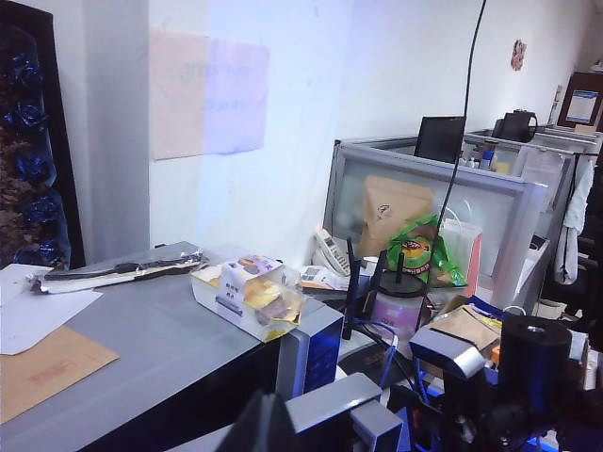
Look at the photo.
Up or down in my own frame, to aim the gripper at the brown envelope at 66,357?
Down

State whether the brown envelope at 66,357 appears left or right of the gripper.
Left

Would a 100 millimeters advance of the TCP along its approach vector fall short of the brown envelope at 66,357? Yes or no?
Yes

